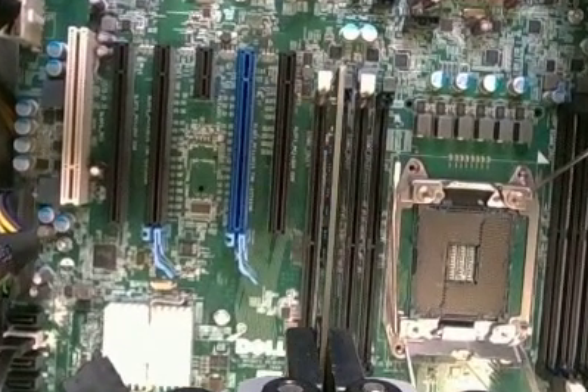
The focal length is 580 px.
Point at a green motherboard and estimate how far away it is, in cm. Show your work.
Position in the image: (267, 100)
Endpoints: (21, 154), (535, 183)
Span in the image = √((535 - 21)² + (183 - 154)²) = 515 px
True span ≈ 25.8 cm
Distance from the camera = focal length · true span / span in the image = 580 · 25.8 / 515 = 29.1 cm
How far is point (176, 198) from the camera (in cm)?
29.3
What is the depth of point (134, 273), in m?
0.294
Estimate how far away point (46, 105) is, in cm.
28.5
